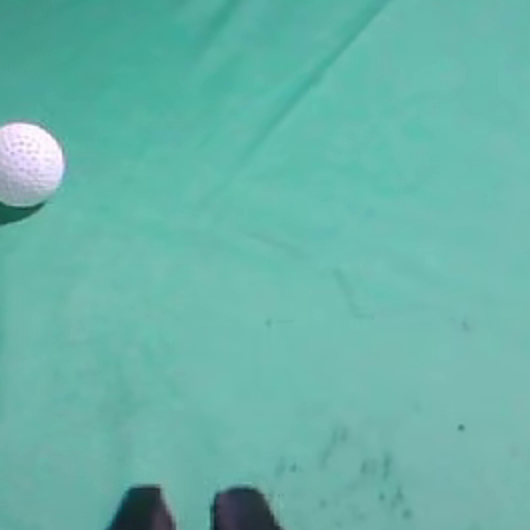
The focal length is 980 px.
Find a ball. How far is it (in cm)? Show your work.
Position in the image: (21, 167)
Endpoints: (14, 207), (31, 124)
Apparent size = √((31 − 14)² + (207 − 124)²) = 85 px
True size ≈ 4.0 cm
Distance from the camera = focal length × true size ÷ apparent size = 980 × 4.0 ÷ 85 = 46.1 cm
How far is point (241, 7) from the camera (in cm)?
63.0
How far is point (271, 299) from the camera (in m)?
0.417
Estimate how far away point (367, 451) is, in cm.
35.2
